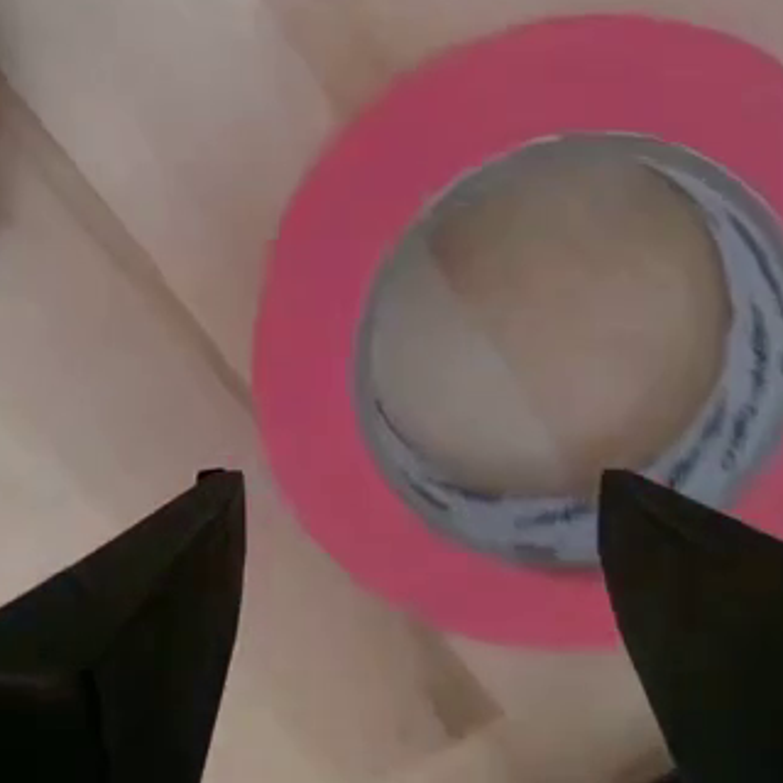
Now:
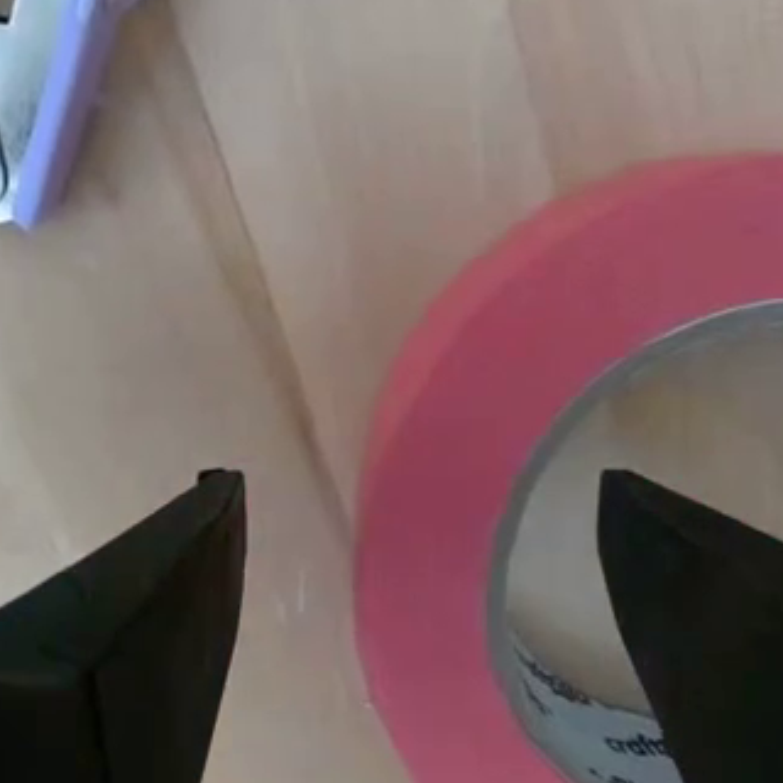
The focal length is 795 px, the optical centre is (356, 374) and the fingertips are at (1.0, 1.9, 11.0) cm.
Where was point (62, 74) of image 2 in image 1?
out of view
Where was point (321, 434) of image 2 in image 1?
[223, 351]
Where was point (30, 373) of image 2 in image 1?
out of view
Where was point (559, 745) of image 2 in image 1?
[464, 530]
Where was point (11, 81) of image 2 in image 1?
out of view
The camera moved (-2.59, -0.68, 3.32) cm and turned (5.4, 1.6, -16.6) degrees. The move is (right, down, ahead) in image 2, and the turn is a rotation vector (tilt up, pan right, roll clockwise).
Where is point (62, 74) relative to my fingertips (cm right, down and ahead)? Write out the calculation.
Same point in image 1: out of view, so can't triangulate
Depth ≈ 10.3 cm
Right of the camera = (x - centre x) × depth / focal length = (62 - 356) × 10.3 / 795 = -3.8 cm
Down from the camera = (y - centre y) × depth / focal length = (74 - 374) × 10.3 / 795 = -3.9 cm
From the fingertips = (right, down, depth) - fingertips = (-3.8, -3.9, 10.3) - (1.0, 1.9, 11.0) = (-4.8, -5.8, -0.7) cm
Between the fingers? no
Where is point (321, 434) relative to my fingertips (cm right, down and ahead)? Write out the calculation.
Same point in image 1: (223, 351)
Lens distortion: small
Corrected for the turn = (223, 351) rotated by (-5.4, -1.6, 16.6) degrees = (202, 385)
Shift in x = 202 - 321 = -119 px
Pixels from centre = 202 - 356 = -154 px
Depth = (focal length × move right - pixels from centre × move ahead) / shift = (795 × (-2.59) - (-154) × 3.32) / (-119) = (-2059.05 - (-511.28)) / (-119) = -1547.77 / (-119) = 13.0 cm
Right of the camera = (x - centre x) × depth / focal length = (321 - 356) × 13.0 / 795 = -0.6 cm
Down from the camera = (y - centre y) × depth / focal length = (434 - 374) × 13.0 / 795 = 1.0 cm
From the fingertips = (right, down, depth) - fingertips = (-0.6, 1.0, 13.0) - (1.0, 1.9, 11.0) = (-1.6, -0.9, 2.0) cm
Between the fingers? no
